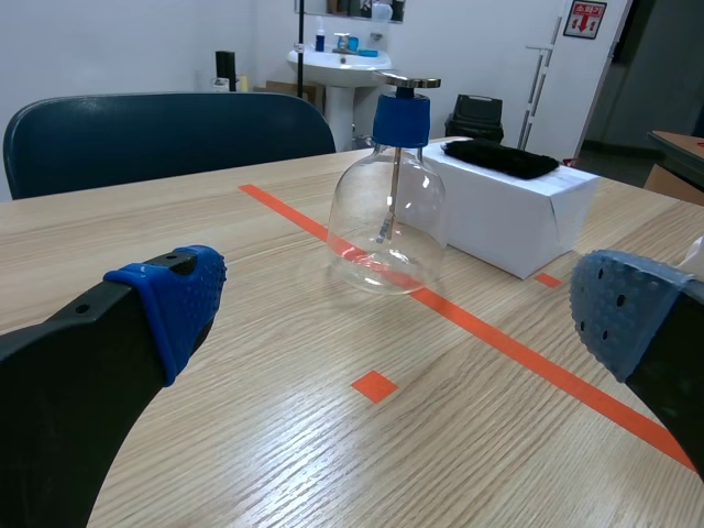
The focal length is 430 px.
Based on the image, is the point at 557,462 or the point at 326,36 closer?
the point at 557,462

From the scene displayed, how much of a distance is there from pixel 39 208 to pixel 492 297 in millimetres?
438

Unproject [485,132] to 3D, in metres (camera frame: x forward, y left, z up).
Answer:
(2.387, -0.718, 0.771)

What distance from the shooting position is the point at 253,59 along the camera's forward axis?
96.82 inches

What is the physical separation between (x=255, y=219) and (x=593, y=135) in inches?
162.00

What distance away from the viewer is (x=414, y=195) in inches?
11.71

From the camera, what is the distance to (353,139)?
2.60m

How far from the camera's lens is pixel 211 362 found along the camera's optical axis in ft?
0.87

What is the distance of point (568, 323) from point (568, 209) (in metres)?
0.11

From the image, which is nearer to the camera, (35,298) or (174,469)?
(174,469)

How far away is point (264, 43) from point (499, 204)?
258.2 centimetres

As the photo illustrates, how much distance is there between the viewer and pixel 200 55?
1.85 m

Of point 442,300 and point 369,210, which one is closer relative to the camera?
point 369,210

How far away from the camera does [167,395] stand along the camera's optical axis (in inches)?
9.49

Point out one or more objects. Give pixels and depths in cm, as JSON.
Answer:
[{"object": "electroscope", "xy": [391, 198], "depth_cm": 29.6}]

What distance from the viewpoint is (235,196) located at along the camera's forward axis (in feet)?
1.60

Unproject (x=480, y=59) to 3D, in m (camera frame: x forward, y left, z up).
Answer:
(2.506, -0.725, 1.237)

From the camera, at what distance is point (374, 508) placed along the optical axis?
0.20m
